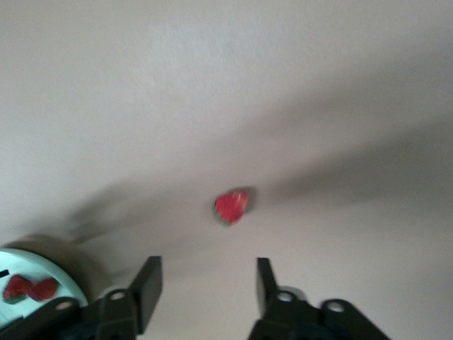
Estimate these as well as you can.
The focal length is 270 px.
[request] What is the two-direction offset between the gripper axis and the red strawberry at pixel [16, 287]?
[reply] You'd move 26.0 cm left and 11.1 cm down.
